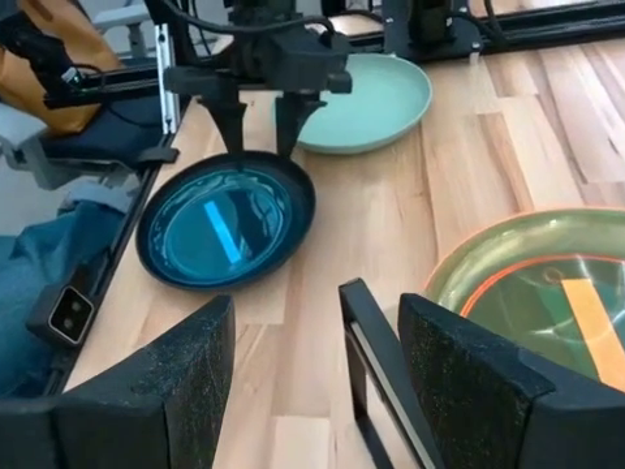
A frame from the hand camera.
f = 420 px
Am I right that the point at (225, 283) is closer to the camera than the point at (539, 271), or not? Yes or no?
Answer: no
Am I right that the point at (418, 438) is closer to the camera than the point at (616, 292), or not? Yes or no?
Answer: yes
Am I right that the point at (102, 34) is closer to the camera than the point at (180, 253), or not? Yes or no?
Answer: no
Please tell me the depth of the point at (494, 344) as seen from the camera. [inches]
Answer: about 3.1 in
If you stretched a string from the point at (539, 271) straight to the point at (418, 438), how long would it be (inches)?
Answer: about 4.2 in
